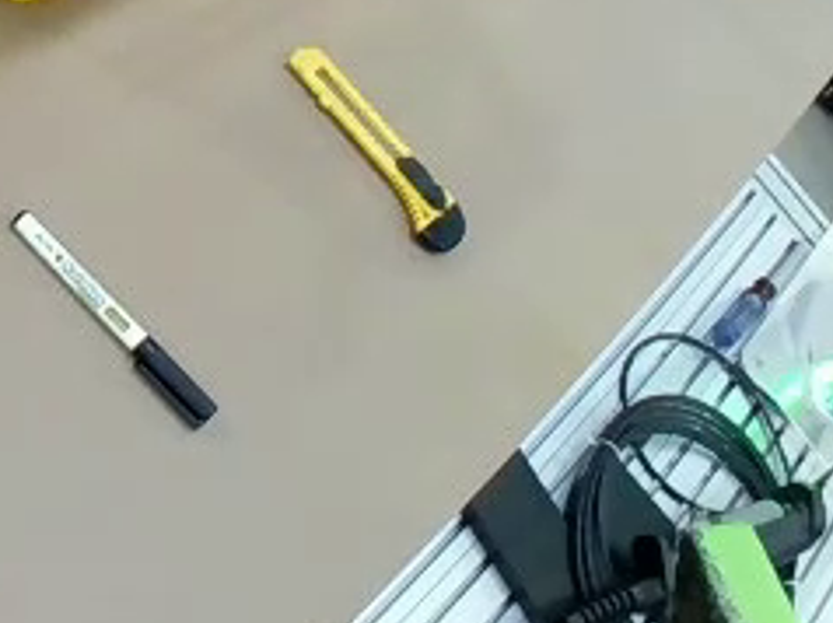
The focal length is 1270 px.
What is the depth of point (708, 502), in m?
0.899
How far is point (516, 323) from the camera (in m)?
0.717
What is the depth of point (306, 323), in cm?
66.1
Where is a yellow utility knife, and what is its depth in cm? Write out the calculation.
Location: (439, 225)
Endpoints: (306, 49), (453, 245)
Span in the image = √((453 − 306)² + (245 − 49)²) = 245 px
Physical span ≈ 14.3 cm
Distance = focal length × physical span ÷ span in the image = 1270 × 14.3 ÷ 245 = 74.1 cm
